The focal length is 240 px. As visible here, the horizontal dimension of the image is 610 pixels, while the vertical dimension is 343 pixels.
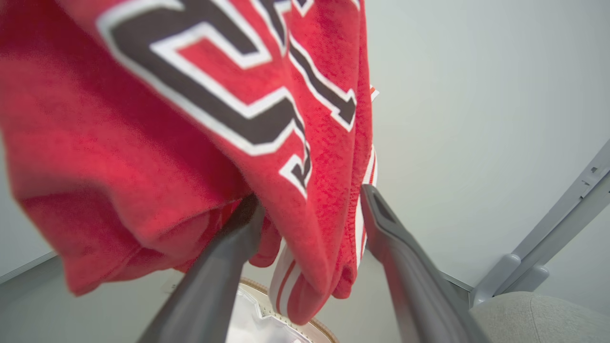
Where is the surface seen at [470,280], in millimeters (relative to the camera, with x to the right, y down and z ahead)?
(473, 269, 658)

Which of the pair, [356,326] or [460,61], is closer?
[460,61]

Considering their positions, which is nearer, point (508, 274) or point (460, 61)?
point (460, 61)

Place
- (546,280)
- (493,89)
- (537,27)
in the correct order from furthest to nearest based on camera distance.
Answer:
(546,280), (493,89), (537,27)

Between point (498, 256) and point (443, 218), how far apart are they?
16.4 centimetres

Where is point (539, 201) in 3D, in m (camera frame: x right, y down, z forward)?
(0.534, 0.033, 0.513)

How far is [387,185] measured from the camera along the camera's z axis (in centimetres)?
68.2

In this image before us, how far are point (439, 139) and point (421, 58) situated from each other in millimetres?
193

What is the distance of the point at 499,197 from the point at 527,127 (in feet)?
0.549

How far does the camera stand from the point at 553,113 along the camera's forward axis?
0.450 m

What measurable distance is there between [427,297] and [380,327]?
662mm

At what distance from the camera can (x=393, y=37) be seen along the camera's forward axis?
530 millimetres

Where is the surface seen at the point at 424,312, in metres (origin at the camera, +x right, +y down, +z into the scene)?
(0.030, 0.032, 0.058)

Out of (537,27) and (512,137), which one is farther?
(512,137)

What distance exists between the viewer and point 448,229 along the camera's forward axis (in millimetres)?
639

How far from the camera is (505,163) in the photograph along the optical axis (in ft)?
1.715

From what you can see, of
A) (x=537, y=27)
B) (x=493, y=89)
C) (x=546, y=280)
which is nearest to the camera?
(x=537, y=27)

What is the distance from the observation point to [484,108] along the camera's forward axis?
506mm

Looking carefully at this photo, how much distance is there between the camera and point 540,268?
21.74 inches

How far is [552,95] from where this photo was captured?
44.0 cm

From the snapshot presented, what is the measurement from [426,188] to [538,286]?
1.224 feet

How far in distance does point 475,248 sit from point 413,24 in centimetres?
57.9

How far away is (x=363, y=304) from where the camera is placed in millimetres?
657
